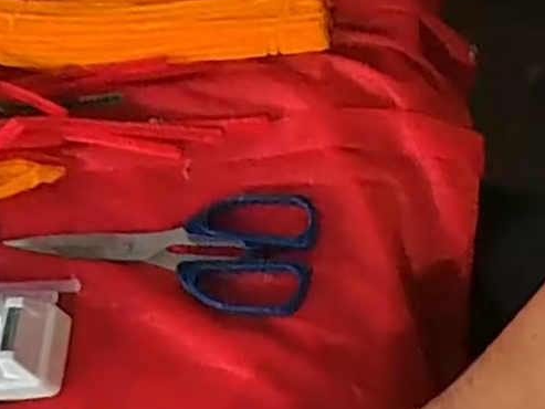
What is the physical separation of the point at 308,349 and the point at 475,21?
0.775 m

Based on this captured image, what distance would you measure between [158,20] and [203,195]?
0.118m

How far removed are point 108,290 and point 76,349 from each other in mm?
37

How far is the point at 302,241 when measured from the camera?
1.467ft

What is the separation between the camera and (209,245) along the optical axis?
455 millimetres

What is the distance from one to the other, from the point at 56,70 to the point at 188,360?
22.3 centimetres

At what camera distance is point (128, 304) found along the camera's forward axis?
1.456 ft

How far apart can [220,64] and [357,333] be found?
0.200 meters

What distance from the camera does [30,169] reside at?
19.45 inches

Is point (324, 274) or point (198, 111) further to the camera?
point (198, 111)

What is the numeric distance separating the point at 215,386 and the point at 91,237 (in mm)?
122

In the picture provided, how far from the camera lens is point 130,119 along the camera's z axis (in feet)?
1.655

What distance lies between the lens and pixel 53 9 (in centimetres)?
52.8

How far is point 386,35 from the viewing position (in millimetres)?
522

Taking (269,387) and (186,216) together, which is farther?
(186,216)

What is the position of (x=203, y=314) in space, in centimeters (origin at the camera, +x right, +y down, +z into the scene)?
(-3.7, 6.0, 43.5)

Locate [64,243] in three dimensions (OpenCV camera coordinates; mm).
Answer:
(-120, 24, 478)

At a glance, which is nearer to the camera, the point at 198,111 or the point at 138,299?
the point at 138,299

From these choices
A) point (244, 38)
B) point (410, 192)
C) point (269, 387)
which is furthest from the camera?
point (244, 38)

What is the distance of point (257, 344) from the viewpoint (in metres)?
0.424

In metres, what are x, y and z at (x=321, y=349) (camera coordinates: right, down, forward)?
(0.026, 0.077, 0.422)

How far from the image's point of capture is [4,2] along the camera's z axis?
0.531 metres

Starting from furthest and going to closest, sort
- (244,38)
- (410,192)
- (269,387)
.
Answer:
(244,38) > (410,192) > (269,387)
